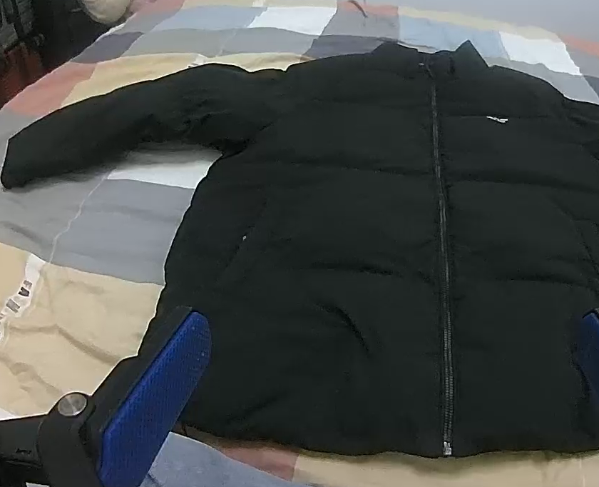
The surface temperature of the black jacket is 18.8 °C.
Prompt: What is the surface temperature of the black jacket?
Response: 18.8 °C

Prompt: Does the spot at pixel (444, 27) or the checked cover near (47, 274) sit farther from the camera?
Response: The spot at pixel (444, 27)

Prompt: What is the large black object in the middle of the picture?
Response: A puffer jacket

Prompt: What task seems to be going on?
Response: Folding clothing

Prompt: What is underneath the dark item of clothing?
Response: A bed cover with multicoloured checks is under the dark item of clothing.

